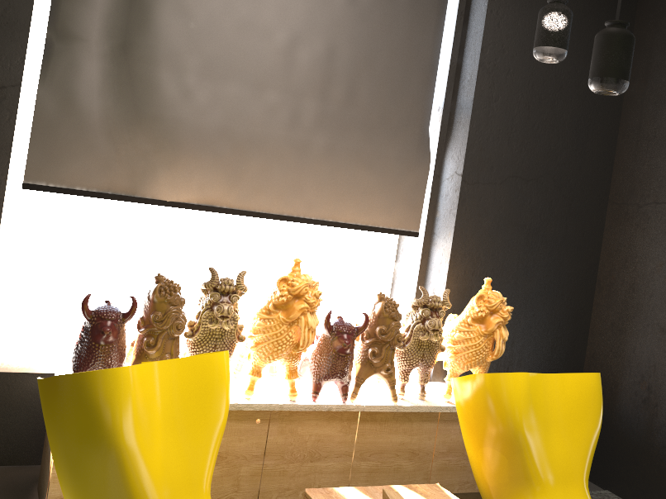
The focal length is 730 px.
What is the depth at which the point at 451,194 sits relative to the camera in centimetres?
418

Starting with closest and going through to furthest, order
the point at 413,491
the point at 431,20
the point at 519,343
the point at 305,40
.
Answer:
the point at 413,491
the point at 305,40
the point at 431,20
the point at 519,343

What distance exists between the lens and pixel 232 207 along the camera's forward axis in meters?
3.79

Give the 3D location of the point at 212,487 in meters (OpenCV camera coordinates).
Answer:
(-0.53, 1.04, 3.31)

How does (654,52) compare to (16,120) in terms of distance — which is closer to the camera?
(16,120)

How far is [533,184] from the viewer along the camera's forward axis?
433 centimetres

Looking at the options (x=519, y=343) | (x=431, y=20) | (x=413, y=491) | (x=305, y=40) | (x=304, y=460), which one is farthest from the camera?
(x=519, y=343)

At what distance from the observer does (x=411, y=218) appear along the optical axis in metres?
4.26

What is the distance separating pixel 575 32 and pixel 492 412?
8.02ft

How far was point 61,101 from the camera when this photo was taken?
11.0ft

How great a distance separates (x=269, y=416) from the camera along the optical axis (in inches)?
133

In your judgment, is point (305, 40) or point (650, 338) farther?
point (650, 338)

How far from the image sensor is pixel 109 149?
137 inches

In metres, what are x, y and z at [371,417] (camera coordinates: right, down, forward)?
(0.18, 0.80, 3.61)

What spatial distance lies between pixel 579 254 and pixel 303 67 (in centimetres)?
207

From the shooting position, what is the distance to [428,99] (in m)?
4.21

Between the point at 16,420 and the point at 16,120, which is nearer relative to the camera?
the point at 16,120

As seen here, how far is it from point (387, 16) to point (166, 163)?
1.50 m

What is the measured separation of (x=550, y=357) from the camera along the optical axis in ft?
15.0

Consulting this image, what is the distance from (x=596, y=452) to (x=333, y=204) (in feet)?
7.22

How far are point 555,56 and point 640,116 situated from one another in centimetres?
2854

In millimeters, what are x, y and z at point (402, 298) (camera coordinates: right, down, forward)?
(418, 291, 4463)

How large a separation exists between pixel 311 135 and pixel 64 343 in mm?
1646
